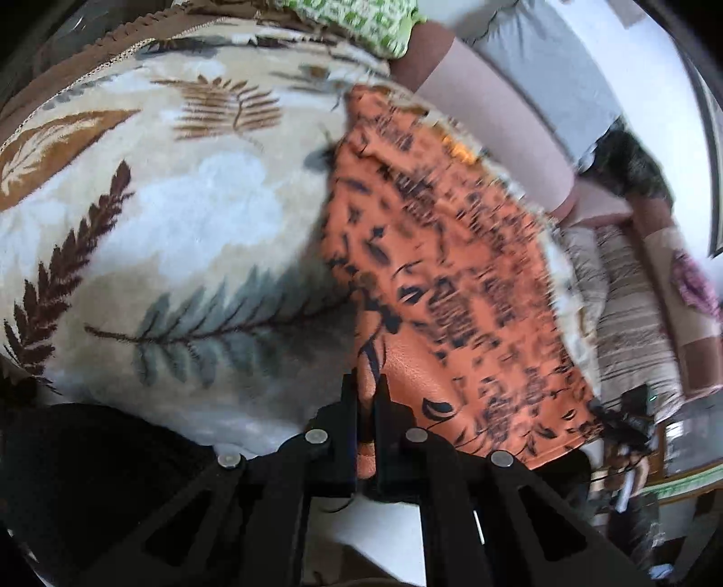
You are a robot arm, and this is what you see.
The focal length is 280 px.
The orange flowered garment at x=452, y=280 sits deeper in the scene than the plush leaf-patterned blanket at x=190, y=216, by 13 centimeters.
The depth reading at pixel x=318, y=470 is 7 centimeters.
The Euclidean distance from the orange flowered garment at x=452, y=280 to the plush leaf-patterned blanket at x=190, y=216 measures 25 centimeters.
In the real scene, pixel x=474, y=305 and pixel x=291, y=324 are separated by 21 centimeters, point to point.
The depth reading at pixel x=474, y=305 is 29 centimeters.
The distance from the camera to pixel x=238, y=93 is 21 centimeters.
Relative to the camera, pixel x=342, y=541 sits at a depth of 58 centimeters.
